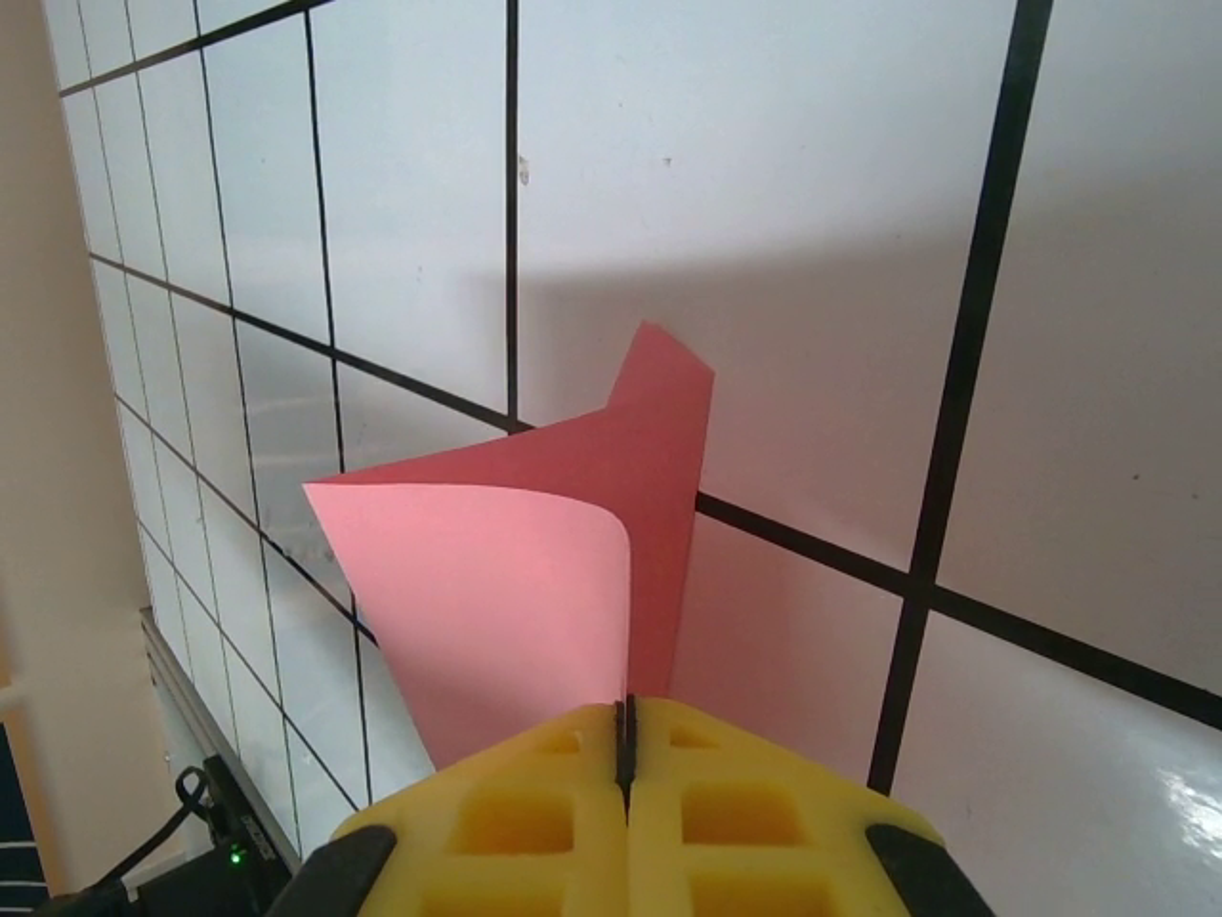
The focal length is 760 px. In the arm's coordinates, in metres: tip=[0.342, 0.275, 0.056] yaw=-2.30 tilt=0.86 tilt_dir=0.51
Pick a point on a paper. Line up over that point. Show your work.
Paper: pixel (516, 564)
Spot straight below the gripper: (827, 637)
Offset right in the picture ≈ -0.036 m
Offset up in the picture ≈ 0.012 m
Picture right, in the arm's axes = (cos(yaw), sin(yaw)) = (cos(-2.30), sin(-2.30)) = (-0.666, -0.746)
Picture up, in the arm's axes = (-sin(yaw), cos(yaw)) = (0.746, -0.666)
Move = offset right × picture right + offset up × picture up = -0.036 × (-0.666, -0.746) + 0.012 × (0.746, -0.666) = (0.033, 0.019) m
Target = tip + move = (0.342, 0.275) + (0.033, 0.019) = (0.375, 0.294) m
Length of the move = √(0.033² + 0.019²) = 0.038 m
Lined up before the move (within 0.02 m)? 0.038 ≥ 0.02, so no
